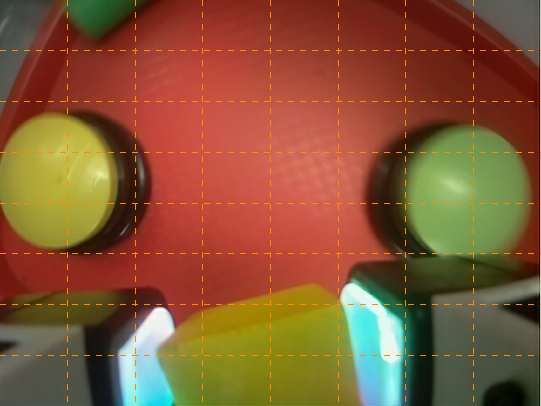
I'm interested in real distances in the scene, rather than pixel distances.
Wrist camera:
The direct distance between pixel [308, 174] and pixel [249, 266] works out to three inches.
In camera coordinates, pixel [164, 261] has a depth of seven inches.
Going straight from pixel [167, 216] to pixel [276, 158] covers three inches.
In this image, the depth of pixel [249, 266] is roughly seven inches.
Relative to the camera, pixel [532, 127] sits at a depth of seven inches.
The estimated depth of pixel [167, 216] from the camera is seven inches.
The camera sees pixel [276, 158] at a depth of seven inches.
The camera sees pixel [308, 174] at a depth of seven inches.
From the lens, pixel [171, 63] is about seven inches away.
